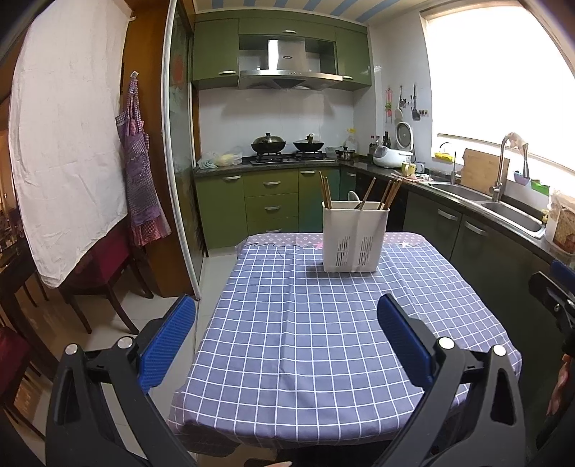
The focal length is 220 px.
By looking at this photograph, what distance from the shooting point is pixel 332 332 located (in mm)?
352

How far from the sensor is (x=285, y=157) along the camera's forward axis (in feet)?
6.579

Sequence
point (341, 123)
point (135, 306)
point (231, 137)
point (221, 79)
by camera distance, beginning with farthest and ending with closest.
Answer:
point (341, 123), point (231, 137), point (221, 79), point (135, 306)

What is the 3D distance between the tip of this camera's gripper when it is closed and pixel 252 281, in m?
0.381

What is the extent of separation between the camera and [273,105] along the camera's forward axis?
2063 mm

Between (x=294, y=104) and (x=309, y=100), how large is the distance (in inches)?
7.31

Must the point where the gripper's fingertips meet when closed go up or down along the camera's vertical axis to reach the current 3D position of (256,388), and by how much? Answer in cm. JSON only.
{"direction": "down", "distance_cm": 18.2}

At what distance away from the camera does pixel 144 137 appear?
98.6cm

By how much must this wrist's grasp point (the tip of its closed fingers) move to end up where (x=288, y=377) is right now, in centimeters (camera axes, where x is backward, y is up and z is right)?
(-14.1, -17.0, 0.5)

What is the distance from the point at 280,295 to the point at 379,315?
1.164ft

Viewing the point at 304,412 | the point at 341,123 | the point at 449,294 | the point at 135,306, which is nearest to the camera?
the point at 304,412

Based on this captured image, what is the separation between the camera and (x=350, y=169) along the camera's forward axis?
5.724 feet

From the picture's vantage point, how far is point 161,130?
3.350ft

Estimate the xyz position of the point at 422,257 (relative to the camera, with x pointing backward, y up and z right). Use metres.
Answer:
(-0.550, -0.065, 0.394)

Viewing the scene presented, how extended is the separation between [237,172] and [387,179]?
3.829 ft

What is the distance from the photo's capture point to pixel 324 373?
276mm

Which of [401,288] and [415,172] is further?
[415,172]

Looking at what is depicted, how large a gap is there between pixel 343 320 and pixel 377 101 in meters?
2.254

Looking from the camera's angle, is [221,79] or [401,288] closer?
[401,288]

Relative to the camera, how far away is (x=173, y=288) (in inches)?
57.49

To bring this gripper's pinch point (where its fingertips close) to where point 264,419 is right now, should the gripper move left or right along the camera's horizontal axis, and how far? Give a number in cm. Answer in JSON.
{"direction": "left", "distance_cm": 2.7}

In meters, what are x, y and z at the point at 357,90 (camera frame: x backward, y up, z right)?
(-2.049, 1.658, 0.828)

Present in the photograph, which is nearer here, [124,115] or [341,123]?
[124,115]

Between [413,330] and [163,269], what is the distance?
1615 millimetres

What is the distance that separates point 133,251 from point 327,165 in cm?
172.8

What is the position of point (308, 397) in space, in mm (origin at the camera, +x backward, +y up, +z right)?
(-240, -220, 32)

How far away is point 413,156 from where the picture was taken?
1.604 meters
